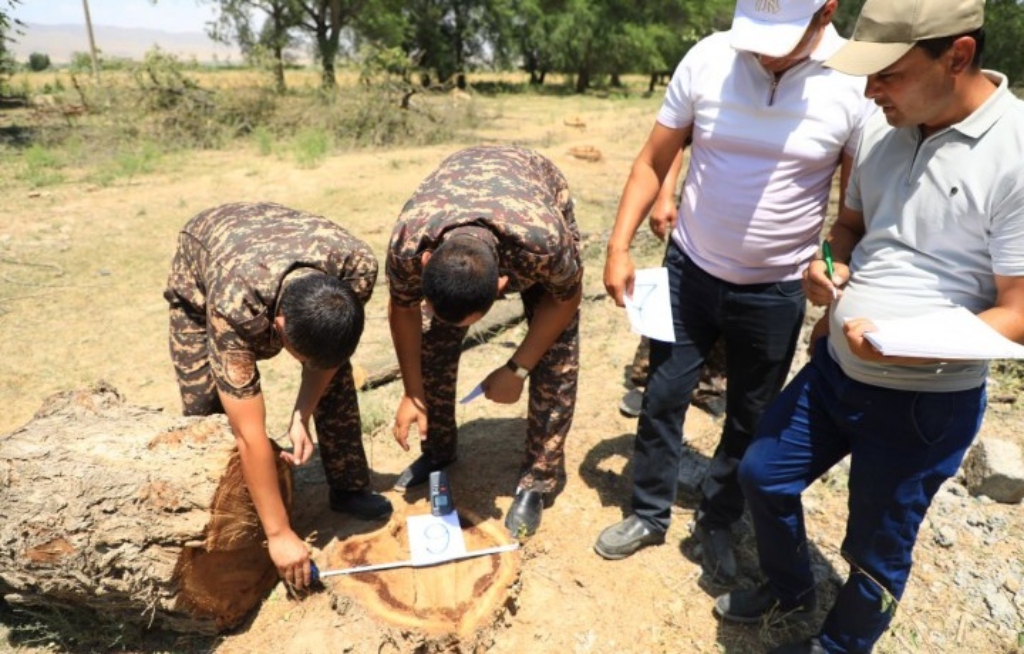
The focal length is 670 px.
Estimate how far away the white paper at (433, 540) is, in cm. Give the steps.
Edge pixels: (408, 540), (463, 533)
Actual size ≈ 18.7 cm
Size in the image = √((463 − 408)² + (540 − 533)²) = 55 px
Depth = focal length × actual size ÷ size in the image = 670 × 18.7 ÷ 55 = 227.8 cm
